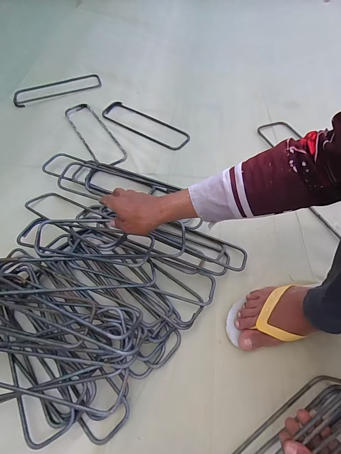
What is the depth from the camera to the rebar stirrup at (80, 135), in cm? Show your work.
Edge pixels: (72, 107), (116, 165)
Real span across the line of sight ≈ 21.7 cm
Apparent span = sqrt((116 - 72)^2 + (165 - 107)^2) = 73 px
Focal length ≈ 260 px
Distance = focal length * real span / apparent span = 260 * 21.7 / 73 = 77.3 cm
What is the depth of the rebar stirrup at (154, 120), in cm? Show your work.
Edge pixels: (105, 107), (185, 145)
Real span across the line of sight ≈ 26.6 cm
Apparent span = sqrt((185 - 105)^2 + (145 - 107)^2) = 89 px
Distance = focal length * real span / apparent span = 260 * 26.6 / 89 = 77.7 cm
